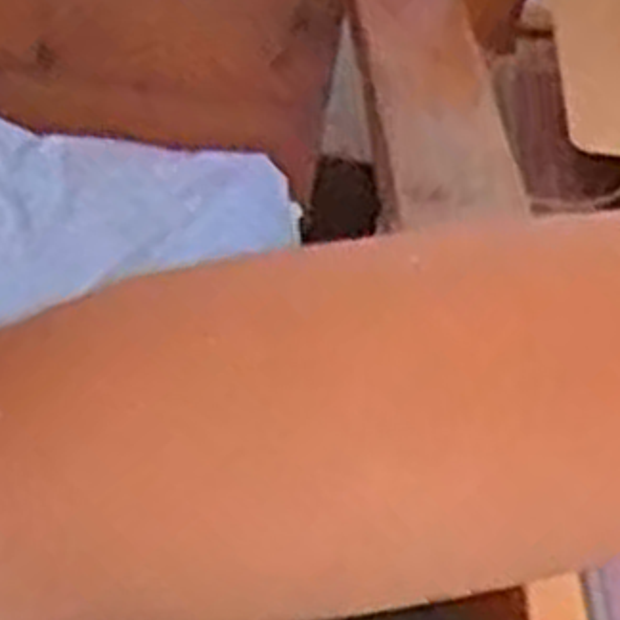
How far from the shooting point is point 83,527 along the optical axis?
0.859 feet

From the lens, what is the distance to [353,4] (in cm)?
105.8

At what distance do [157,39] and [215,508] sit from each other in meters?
0.892

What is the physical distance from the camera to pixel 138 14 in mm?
1097

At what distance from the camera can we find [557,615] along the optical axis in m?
0.746

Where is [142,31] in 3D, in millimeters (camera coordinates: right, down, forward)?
(-126, -207, 1108)

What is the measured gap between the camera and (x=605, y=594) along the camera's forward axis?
0.762 meters

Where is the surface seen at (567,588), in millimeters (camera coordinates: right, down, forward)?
(130, 142, 751)

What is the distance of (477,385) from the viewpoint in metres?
0.223

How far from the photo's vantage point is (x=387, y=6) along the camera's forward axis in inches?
42.15

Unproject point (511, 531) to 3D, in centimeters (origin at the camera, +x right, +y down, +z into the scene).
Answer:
(3.2, 3.6, 23.8)

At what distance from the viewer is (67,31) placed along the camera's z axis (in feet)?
3.652

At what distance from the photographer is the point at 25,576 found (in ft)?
0.897
